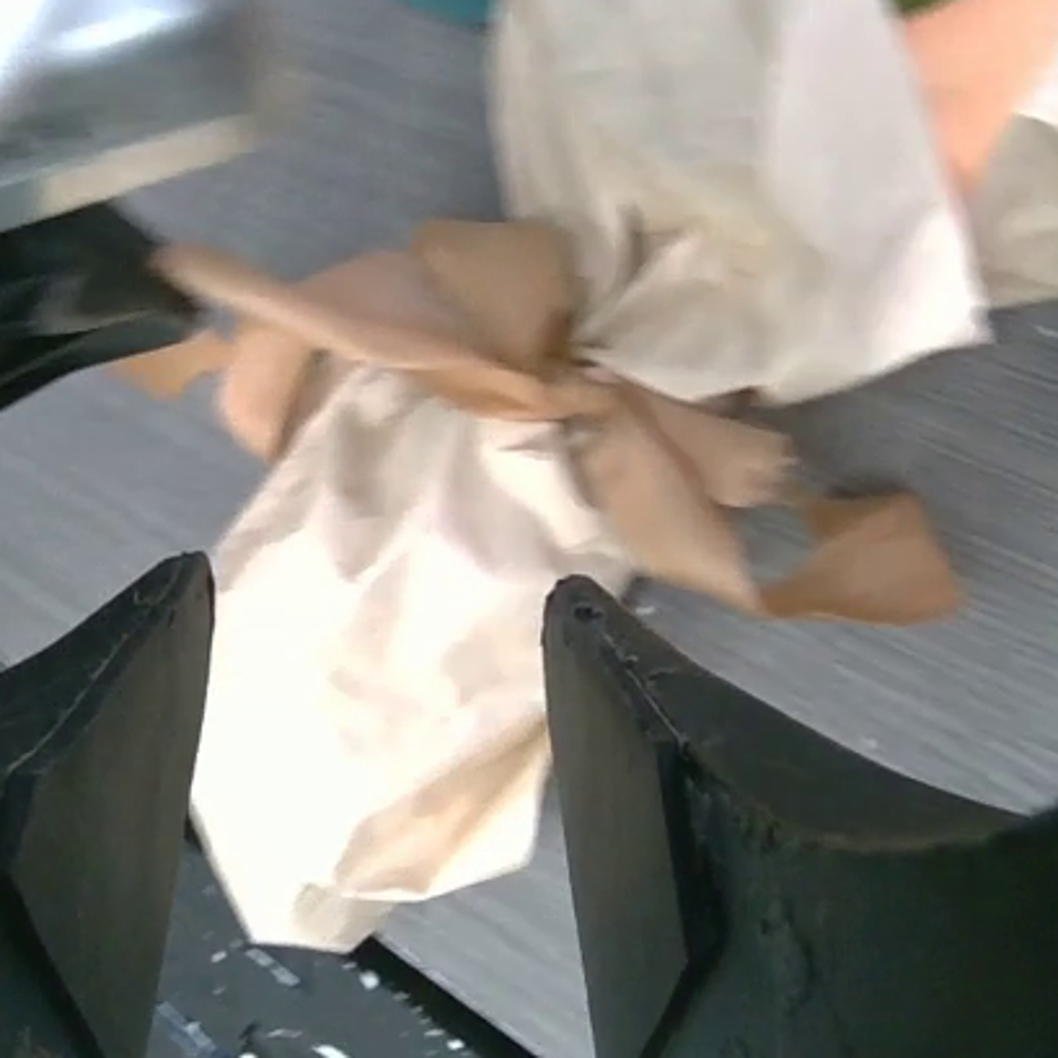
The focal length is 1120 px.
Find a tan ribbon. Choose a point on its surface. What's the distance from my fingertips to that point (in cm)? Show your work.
Where the fingertips would meet: at (370, 593), depth ≈ 14.9 cm
Tan ribbon: at (453, 314), depth ≈ 25.1 cm
Forward = object depth − fingertip depth = 25.1 − 14.9 = 10.2 cm
Right of the fingertips ≈ 1.6 cm
Down from the fingertips ≈ -5.1 cm
Straight-line distance = √(forward² + right² + down²) = √(10.2² + 1.6² + (-5.1)²) = 11.5 cm
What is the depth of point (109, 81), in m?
0.093
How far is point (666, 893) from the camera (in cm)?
8.0
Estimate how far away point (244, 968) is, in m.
0.353
